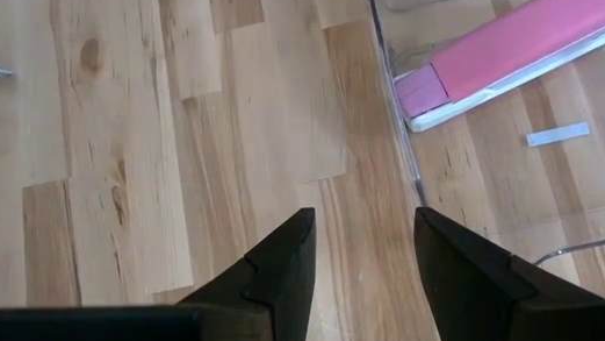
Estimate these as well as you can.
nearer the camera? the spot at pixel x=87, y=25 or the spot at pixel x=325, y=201 The spot at pixel x=325, y=201.
